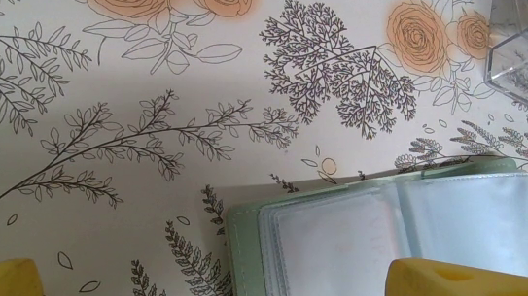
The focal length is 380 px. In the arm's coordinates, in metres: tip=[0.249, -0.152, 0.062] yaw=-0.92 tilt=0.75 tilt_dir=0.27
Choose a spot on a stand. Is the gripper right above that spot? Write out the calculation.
Stand: at (514, 48)
Where the gripper would land: (183, 258)
Offset right in the image ≈ 0.194 m
Offset up in the image ≈ 0.109 m
Image right, in the arm's axes = (cos(yaw), sin(yaw)) = (cos(-0.92), sin(-0.92)) = (0.606, -0.796)
Image up, in the arm's axes = (-sin(yaw), cos(yaw)) = (0.796, 0.606)
Move = offset right × image right + offset up × image up = 0.194 × (0.606, -0.796) + 0.109 × (0.796, 0.606) = (0.204, -0.088) m
New position = tip + move = (0.249, -0.152) + (0.204, -0.088) = (0.453, -0.240) m
Distance to move = √(0.204² + (-0.088)²) = 0.222 m
Lined up (within 0.02 m)? 0.222 ≥ 0.02, so no
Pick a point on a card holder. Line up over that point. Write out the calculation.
Card holder: at (364, 271)
Where the gripper would land: (183, 258)
Offset right in the image ≈ 0.072 m
Offset up in the image ≈ -0.007 m
Image right, in the arm's axes = (cos(yaw), sin(yaw)) = (cos(-0.92), sin(-0.92)) = (0.606, -0.796)
Image up, in the arm's axes = (-sin(yaw), cos(yaw)) = (0.796, 0.606)
Move = offset right × image right + offset up × image up = 0.072 × (0.606, -0.796) + (-0.007) × (0.796, 0.606) = (0.038, -0.062) m
New position = tip + move = (0.249, -0.152) + (0.038, -0.062) = (0.287, -0.214) m
Distance to move = √(0.038² + (-0.062)²) = 0.073 m
Lined up to begin with (within 0.02 m)? 0.073 ≥ 0.02, so no
